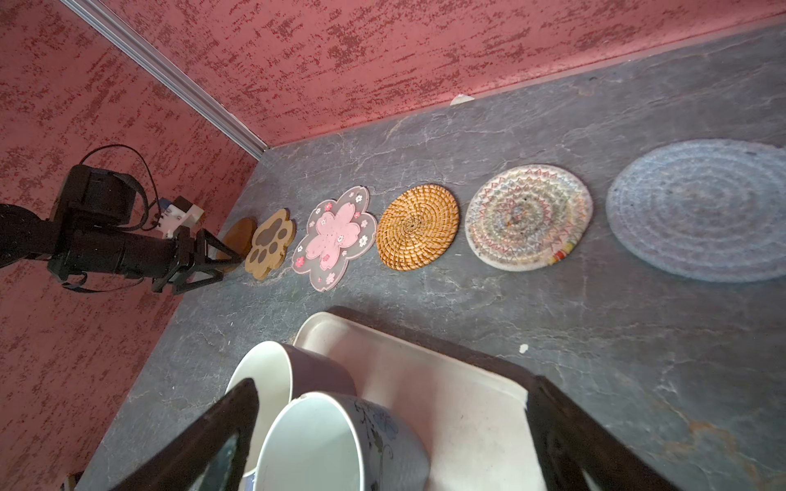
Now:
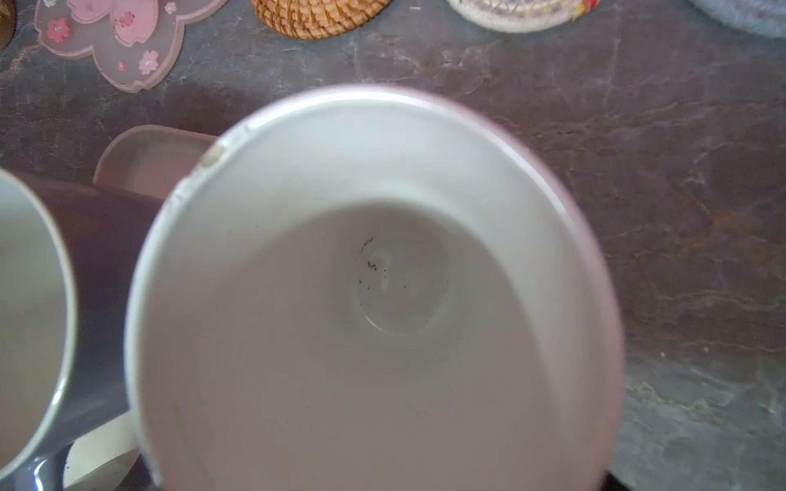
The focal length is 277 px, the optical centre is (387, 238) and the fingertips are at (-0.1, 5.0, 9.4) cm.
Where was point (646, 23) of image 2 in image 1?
[605, 267]
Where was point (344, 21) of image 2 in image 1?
[419, 263]
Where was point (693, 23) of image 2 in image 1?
[641, 268]
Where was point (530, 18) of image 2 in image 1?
[520, 264]
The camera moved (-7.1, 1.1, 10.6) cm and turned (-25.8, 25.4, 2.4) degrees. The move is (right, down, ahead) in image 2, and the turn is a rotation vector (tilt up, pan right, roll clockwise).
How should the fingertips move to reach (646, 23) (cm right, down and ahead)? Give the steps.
In image 1: (605, 267)
Lens distortion: small
With the camera's turn undone = (605, 267) rotated by (25.8, -25.4, -2.4) degrees = (454, 138)
Parallax in x = 454 − 646 = -192 px
Pixels from centre = 454 − 387 = 67 px
Depth = (focal length × move right − pixels from centre × move ahead) / parallax = (277 × (-7.1) − 67 × 10.6) / (-192) = (-1966.7 − 710.2) / (-192) = -2676.9 / (-192) = 13.9 cm
Right of the camera ≈ 13.0 cm
Down from the camera ≈ -10.1 cm
Offset = (right, down, depth) − fingertips = (13.0, -10.1, 13.9) − (-0.1, 5.0, 9.4) = (13.1, -15.1, 4.5) cm
Between the fingers? no
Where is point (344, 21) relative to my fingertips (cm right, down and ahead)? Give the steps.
In image 1: (419, 263)
Lens distortion: small, but non-square pixels can throw off triangulation
Depth ≈ 15.6 cm
Right of the camera ≈ -2.4 cm
Down from the camera ≈ -11.5 cm
Offset = (right, down, depth) − fingertips = (-2.4, -11.5, 15.6) − (-0.1, 5.0, 9.4) = (-2.3, -16.5, 6.2) cm
Between the fingers? no
